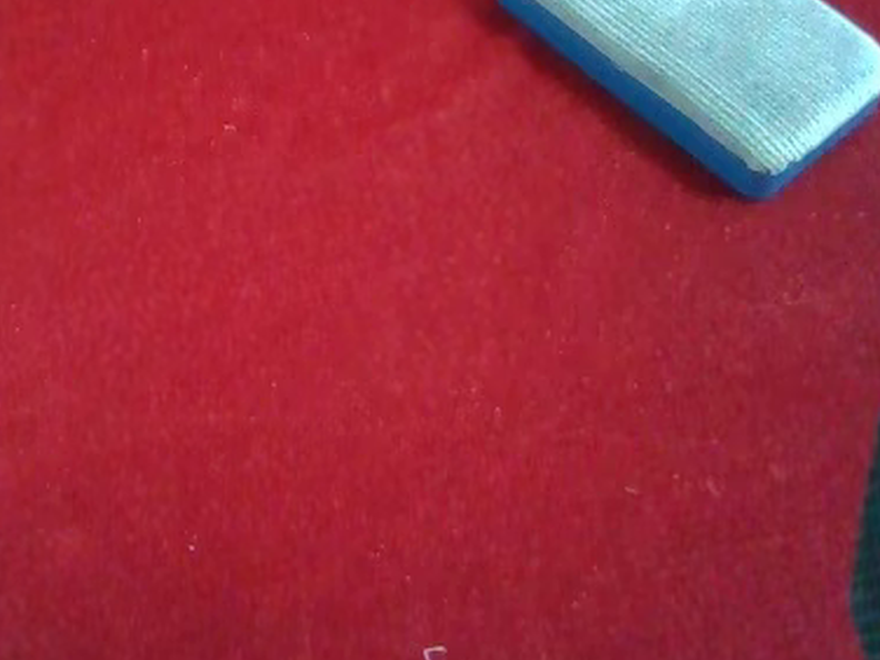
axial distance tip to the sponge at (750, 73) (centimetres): 27.7
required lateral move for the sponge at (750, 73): right
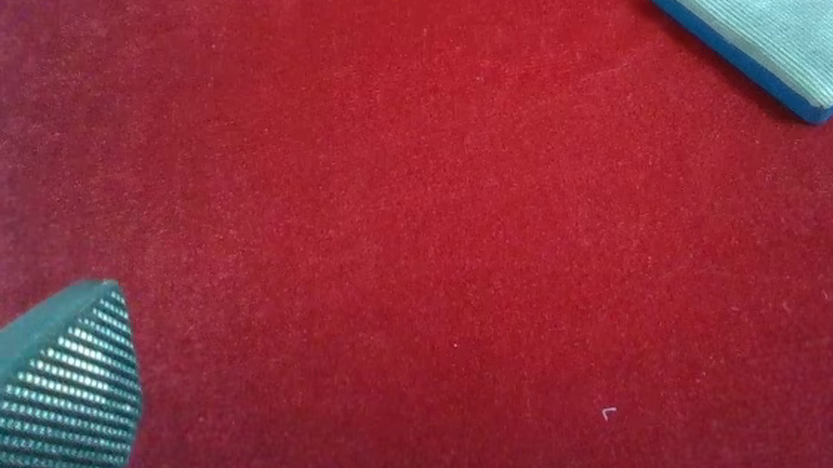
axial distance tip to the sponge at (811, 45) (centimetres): 27.6
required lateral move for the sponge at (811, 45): right
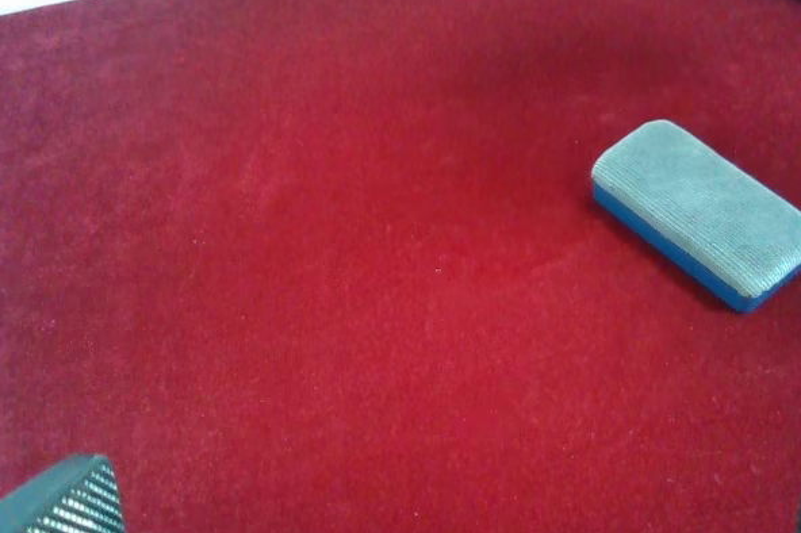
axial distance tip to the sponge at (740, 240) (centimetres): 27.6
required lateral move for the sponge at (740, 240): right
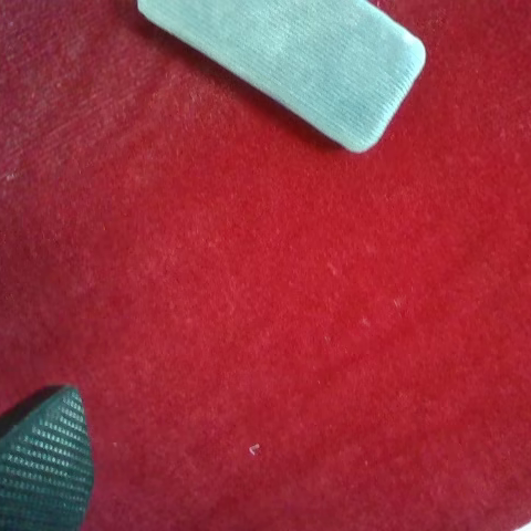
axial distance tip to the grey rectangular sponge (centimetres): 18.8
